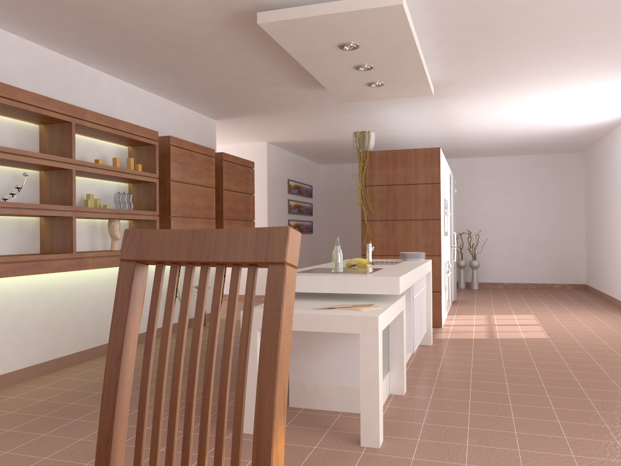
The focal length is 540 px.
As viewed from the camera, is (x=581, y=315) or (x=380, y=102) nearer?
(x=380, y=102)

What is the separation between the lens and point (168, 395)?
11.6ft

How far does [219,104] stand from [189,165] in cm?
94

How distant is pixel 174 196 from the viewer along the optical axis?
16.9 feet

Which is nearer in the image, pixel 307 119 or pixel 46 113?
pixel 46 113

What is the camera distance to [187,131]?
20.1 ft

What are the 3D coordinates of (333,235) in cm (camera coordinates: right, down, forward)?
(47, 4, 1119)

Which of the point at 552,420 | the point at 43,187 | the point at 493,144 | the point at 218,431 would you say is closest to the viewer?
the point at 218,431

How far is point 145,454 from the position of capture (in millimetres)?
2576

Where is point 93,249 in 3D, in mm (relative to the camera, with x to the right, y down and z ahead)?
(-1822, 135, 4507)

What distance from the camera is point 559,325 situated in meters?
6.04

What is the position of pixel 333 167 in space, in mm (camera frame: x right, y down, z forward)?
(473, -1370, 11196)

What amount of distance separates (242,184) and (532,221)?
604cm

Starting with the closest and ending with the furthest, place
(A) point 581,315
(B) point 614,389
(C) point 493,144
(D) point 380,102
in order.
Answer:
(B) point 614,389 < (D) point 380,102 < (A) point 581,315 < (C) point 493,144

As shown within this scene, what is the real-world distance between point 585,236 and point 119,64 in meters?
8.56

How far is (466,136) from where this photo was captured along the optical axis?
8.06 metres

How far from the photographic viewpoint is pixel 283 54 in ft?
14.2

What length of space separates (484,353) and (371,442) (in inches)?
93.2

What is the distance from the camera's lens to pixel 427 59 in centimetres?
448

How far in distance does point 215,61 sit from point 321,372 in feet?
8.97

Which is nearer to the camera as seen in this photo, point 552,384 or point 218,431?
point 218,431

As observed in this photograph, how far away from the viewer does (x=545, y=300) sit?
8.32 meters

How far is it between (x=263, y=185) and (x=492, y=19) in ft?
17.1
